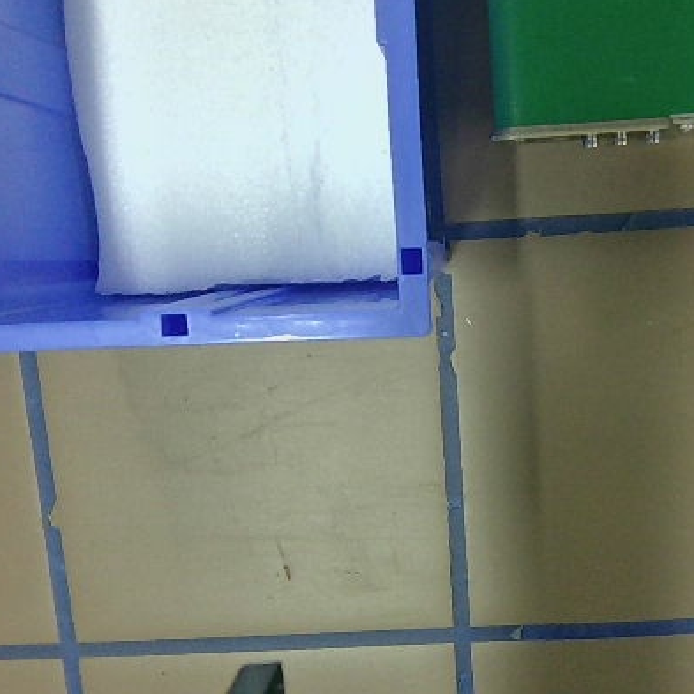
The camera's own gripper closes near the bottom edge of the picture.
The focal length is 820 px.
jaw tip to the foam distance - 0.353m
